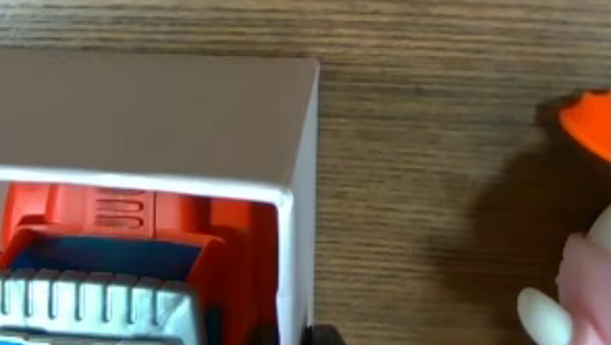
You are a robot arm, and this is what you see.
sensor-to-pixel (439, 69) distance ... 6.5 inches
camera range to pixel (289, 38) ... 6.5 inches
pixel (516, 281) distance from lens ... 7.1 inches
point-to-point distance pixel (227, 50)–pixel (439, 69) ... 2.1 inches
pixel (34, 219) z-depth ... 4.9 inches
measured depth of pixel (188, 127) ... 4.2 inches
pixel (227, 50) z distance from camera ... 6.6 inches
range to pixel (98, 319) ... 4.3 inches
